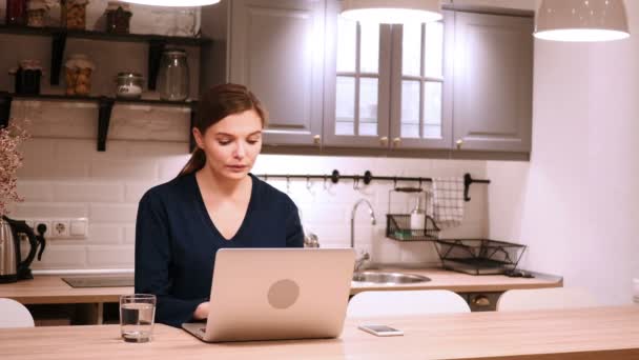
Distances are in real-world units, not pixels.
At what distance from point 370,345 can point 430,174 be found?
8.43 feet

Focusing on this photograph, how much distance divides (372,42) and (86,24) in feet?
4.13

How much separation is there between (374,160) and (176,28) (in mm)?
1156

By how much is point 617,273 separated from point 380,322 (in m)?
1.76

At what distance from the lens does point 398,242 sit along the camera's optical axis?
4.49 m

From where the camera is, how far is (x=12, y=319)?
2434mm

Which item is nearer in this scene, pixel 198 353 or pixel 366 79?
pixel 198 353

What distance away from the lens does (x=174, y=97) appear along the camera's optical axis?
386cm

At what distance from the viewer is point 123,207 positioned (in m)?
3.94

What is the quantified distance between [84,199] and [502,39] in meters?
2.06

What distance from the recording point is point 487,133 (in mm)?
4215

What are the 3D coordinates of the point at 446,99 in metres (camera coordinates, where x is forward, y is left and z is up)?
(4.14, -0.59, 0.37)

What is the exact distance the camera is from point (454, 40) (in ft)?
13.6

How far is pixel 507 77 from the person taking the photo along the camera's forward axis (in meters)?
4.24

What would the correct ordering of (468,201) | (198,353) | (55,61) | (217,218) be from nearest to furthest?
(198,353), (217,218), (55,61), (468,201)

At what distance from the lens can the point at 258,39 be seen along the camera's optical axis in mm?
3775

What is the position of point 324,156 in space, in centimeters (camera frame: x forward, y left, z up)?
(400, -2, 11)

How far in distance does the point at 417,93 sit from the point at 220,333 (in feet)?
7.56

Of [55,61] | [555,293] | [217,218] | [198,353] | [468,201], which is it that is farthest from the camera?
[468,201]

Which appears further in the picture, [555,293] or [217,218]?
[555,293]

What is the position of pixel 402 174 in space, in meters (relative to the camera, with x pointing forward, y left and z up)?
(4.49, -0.41, 0.03)

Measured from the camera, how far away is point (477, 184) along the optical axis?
4.67 meters
